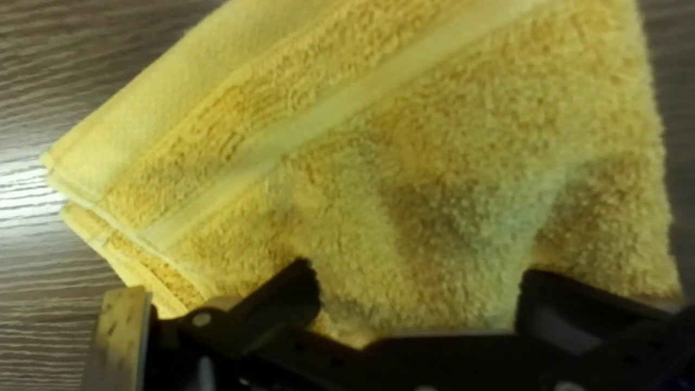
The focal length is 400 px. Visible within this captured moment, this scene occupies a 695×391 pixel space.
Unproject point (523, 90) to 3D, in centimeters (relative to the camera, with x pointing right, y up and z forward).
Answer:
(5.0, 3.0, 11.3)

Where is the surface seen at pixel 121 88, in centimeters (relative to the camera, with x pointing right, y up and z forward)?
(-7.7, 3.7, 13.6)

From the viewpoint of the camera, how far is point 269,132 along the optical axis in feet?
0.414

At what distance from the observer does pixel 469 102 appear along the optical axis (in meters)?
0.116

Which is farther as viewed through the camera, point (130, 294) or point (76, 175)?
point (76, 175)

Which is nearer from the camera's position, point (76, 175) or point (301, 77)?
point (301, 77)

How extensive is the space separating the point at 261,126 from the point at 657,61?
0.112 m

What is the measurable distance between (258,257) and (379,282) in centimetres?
4.3

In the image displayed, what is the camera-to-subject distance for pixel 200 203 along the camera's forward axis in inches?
5.43

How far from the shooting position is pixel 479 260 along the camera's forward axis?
0.128 meters

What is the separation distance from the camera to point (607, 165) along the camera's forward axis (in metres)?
0.116

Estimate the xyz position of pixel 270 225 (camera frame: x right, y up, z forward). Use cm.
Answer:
(-2.7, -1.0, 13.8)

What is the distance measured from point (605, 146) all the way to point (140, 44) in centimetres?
14.6

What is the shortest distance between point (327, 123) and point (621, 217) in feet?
0.302

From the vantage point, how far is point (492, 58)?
0.112 metres

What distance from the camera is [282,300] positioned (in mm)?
117

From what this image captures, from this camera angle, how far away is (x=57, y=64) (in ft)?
0.448

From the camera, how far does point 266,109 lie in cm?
12.3

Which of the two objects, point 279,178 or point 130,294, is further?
point 279,178

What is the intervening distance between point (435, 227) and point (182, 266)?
0.301 feet

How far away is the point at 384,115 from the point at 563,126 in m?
0.051
